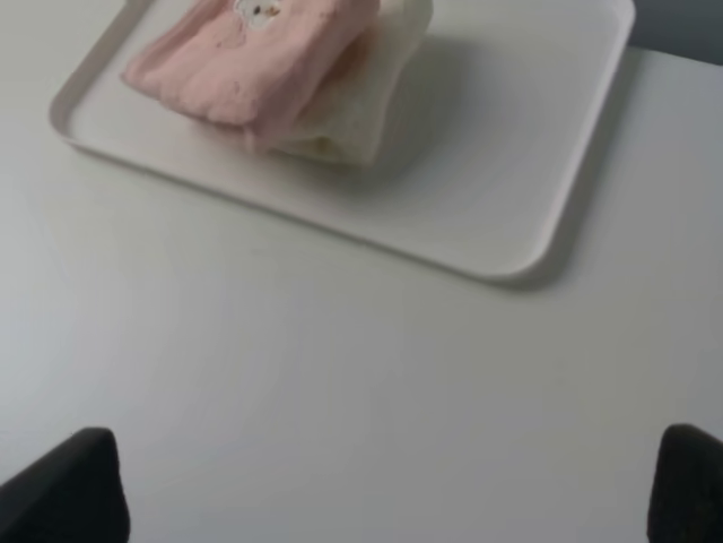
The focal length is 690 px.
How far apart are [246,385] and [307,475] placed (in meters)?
0.07

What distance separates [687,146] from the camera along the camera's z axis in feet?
1.48

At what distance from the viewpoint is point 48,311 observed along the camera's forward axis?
43.8cm

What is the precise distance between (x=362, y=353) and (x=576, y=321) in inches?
5.00

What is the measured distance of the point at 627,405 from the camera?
0.38 m

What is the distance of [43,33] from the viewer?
0.56 m

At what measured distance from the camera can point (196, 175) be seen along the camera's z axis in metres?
0.48

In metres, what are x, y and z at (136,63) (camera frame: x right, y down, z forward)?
(-0.150, -0.138, 0.458)

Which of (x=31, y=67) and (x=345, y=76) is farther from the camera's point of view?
(x=31, y=67)

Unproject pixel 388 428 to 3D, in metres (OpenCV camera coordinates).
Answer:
(0.013, 0.087, 0.387)

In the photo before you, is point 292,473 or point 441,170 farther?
point 441,170

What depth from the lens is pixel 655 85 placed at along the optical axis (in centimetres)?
47.6

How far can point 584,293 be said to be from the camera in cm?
41.2

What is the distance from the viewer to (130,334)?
0.43 meters

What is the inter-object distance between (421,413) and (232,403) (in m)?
0.11

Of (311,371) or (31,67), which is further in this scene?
(31,67)

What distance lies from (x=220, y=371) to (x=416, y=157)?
0.19 m

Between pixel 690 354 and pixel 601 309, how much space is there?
5.3cm

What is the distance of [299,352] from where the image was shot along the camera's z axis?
16.28 inches

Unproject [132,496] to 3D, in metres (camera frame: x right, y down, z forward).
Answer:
(-0.129, 0.124, 0.386)

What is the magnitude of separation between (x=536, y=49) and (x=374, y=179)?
0.517ft
